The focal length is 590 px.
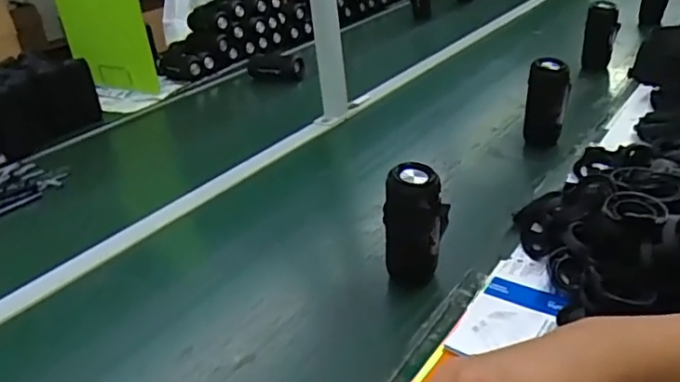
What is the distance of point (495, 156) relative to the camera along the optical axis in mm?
1026

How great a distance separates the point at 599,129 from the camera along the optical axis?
3.479 feet

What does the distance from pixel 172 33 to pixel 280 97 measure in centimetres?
79.0

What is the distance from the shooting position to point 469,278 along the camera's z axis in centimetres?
72.3

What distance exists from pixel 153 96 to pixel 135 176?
0.759 feet

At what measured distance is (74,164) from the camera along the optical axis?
1.475 meters

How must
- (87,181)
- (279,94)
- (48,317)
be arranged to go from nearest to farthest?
(48,317), (87,181), (279,94)

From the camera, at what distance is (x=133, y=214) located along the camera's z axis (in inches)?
63.92

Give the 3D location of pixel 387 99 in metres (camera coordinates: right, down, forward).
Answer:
(0.115, -0.221, 1.413)

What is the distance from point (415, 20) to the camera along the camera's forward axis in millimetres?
2270

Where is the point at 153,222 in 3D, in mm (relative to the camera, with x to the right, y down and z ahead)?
(-322, 54, 1014)

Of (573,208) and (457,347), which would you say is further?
(573,208)

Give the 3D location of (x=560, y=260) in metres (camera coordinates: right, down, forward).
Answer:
(0.257, 0.081, 0.685)

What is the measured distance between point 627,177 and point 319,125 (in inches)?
27.61

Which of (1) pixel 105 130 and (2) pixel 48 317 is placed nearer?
(2) pixel 48 317

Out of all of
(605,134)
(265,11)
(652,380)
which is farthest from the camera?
(265,11)

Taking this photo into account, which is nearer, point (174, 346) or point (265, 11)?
point (174, 346)

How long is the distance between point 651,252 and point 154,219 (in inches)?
30.27

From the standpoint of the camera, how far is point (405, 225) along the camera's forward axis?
2.322 ft

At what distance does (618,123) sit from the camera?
106.6 centimetres

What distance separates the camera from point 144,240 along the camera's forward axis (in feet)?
3.087

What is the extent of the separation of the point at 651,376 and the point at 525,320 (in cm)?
32.3

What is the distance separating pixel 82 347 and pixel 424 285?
1.424ft
